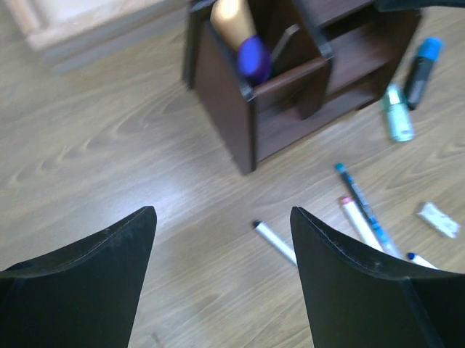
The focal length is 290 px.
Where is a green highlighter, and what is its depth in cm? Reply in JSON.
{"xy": [401, 128], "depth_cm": 36.4}
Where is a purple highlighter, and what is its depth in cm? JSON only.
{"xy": [254, 58], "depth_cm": 20.2}
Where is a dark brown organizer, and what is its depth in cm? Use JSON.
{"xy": [248, 114], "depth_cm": 22.0}
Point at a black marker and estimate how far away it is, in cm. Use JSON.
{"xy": [430, 50], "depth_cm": 38.6}
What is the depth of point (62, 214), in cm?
29.9
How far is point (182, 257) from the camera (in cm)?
31.2
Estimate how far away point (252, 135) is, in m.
0.242
